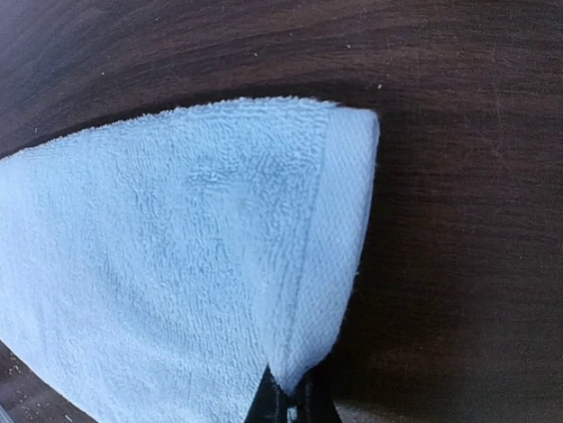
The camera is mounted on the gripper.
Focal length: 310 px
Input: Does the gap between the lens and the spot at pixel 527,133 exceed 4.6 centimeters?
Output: Yep.
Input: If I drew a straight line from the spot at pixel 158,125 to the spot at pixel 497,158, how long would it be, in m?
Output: I'd say 0.11 meters.
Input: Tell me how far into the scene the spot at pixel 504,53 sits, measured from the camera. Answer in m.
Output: The spot at pixel 504,53 sits about 0.07 meters away.
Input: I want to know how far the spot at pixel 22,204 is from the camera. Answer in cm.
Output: Around 14 centimeters.
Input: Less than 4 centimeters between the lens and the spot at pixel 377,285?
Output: Nope.
